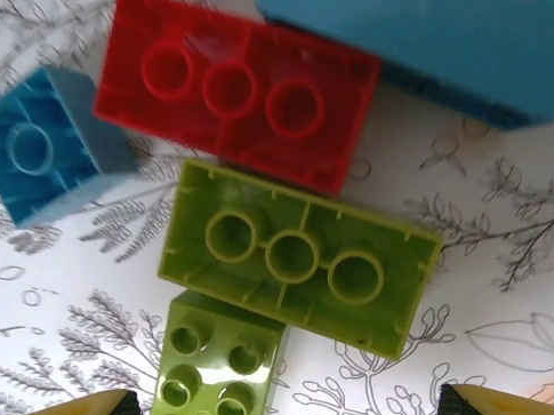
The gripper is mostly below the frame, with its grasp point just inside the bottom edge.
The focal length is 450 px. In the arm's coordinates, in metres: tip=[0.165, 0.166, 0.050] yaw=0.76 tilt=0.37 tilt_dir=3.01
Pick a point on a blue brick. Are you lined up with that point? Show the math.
Blue brick: pixel (492, 52)
Spot straight below the gripper: (319, 338)
Gap right in the picture ~ 0.037 m
Gap up in the picture ~ 0.071 m
Picture right, in the arm's axes = (cos(yaw), sin(yaw)) = (cos(0.76), sin(0.76)) = (0.725, 0.689)
Picture up, in the arm's axes = (-sin(yaw), cos(yaw)) = (-0.689, 0.725)
Move = gap right * picture right + gap up * picture up = 0.037 * (0.725, 0.689) + 0.071 * (-0.689, 0.725) = (-0.022, 0.077) m
Target = tip + move = (0.165, 0.166) + (-0.022, 0.077) = (0.143, 0.243) m
Distance to move = sqrt((-0.022)**2 + 0.077**2) = 0.080 m
Lined up (within 0.02 m)? 0.080 >= 0.02, so no
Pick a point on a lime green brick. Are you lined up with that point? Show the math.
Lime green brick: pixel (221, 346)
Spot straight below the gripper: (319, 338)
Gap right in the picture ~ -0.024 m
Gap up in the picture ~ 0.002 m
Picture right, in the arm's axes = (cos(yaw), sin(yaw)) = (cos(0.76), sin(0.76)) = (0.725, 0.689)
Picture up, in the arm's axes = (-sin(yaw), cos(yaw)) = (-0.689, 0.725)
Move = gap right * picture right + gap up * picture up = -0.024 * (0.725, 0.689) + 0.002 * (-0.689, 0.725) = (-0.019, -0.015) m
Target = tip + move = (0.165, 0.166) + (-0.019, -0.015) = (0.146, 0.151) m
Distance to move = sqrt((-0.019)**2 + (-0.015)**2) = 0.024 m
Lined up (within 0.02 m)? 0.024 >= 0.02, so no
